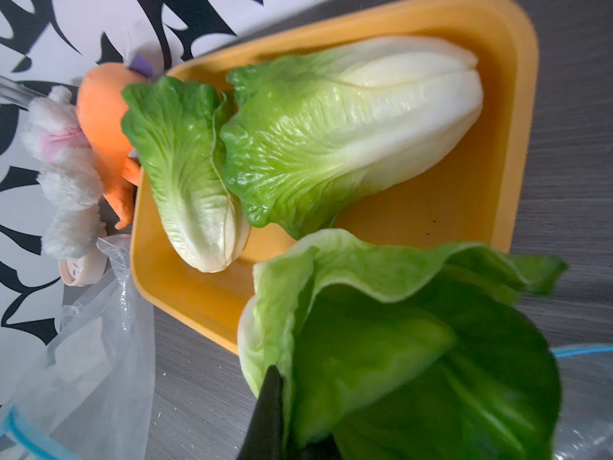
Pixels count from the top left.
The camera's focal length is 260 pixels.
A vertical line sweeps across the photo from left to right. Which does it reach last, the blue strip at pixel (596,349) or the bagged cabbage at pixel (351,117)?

the blue strip

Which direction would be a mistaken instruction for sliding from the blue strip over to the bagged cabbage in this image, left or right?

right

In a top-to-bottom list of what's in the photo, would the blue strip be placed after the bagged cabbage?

yes

